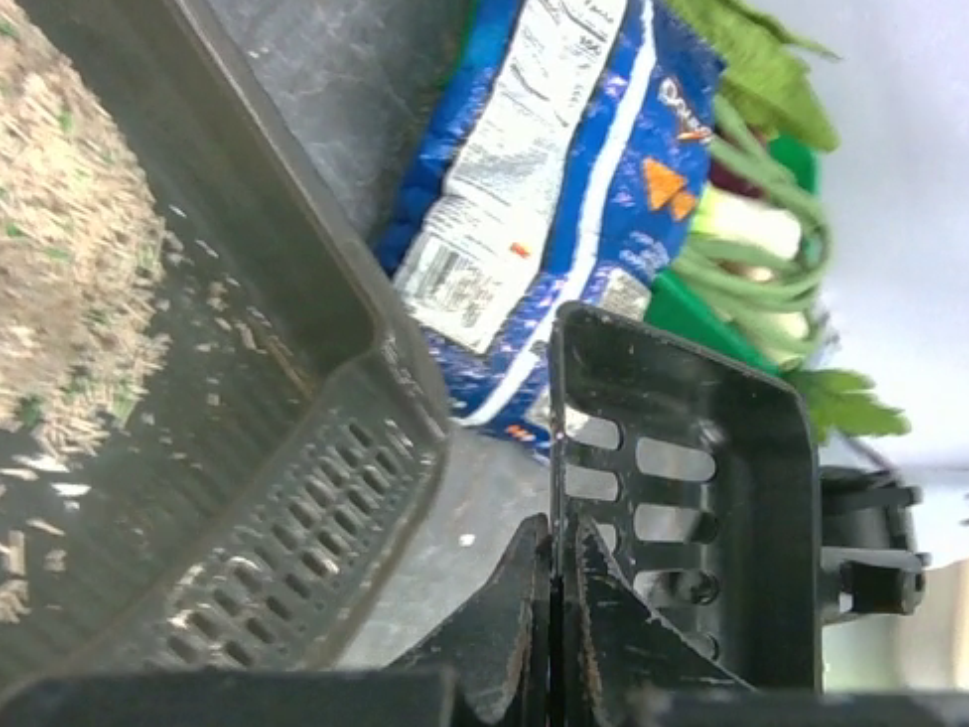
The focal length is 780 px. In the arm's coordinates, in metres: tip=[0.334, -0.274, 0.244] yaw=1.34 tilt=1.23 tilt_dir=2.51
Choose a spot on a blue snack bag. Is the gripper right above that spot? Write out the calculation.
Blue snack bag: at (553, 181)
Going straight down, the gripper lands at: (194, 547)
Offset right in the picture ≈ 0.164 m
Offset up in the picture ≈ 0.191 m
Picture right, in the arm's axes = (cos(yaw), sin(yaw)) = (cos(1.34), sin(1.34)) = (0.229, 0.973)
Picture up, in the arm's axes = (-sin(yaw), cos(yaw)) = (-0.973, 0.229)
Move = offset right × picture right + offset up × picture up = 0.164 × (0.229, 0.973) + 0.191 × (-0.973, 0.229) = (-0.148, 0.203) m
Target = tip + move = (0.334, -0.274) + (-0.148, 0.203) = (0.186, -0.071) m
Distance to move = √((-0.148)² + 0.203²) = 0.251 m
Lined up (within 0.02 m)? 0.251 ≥ 0.02, so no
